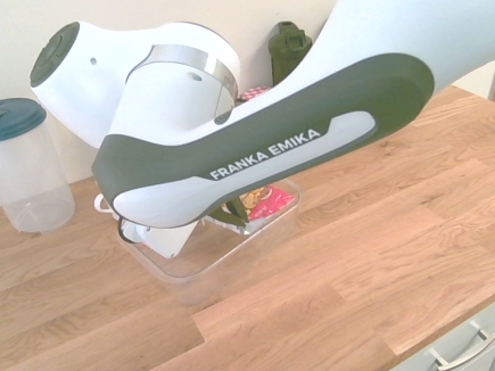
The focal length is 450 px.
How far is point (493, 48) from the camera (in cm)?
24.8
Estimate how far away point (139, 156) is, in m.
0.312
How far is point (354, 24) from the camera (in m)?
0.245
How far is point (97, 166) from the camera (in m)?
0.335
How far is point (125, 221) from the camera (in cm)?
49.3
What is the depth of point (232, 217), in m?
0.619
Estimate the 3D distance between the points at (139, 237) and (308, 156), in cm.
28.6
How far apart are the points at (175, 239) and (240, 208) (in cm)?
12.0
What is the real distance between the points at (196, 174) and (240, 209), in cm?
32.5
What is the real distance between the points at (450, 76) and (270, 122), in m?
0.108
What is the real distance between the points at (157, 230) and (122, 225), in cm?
4.0
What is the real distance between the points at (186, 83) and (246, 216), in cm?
32.0
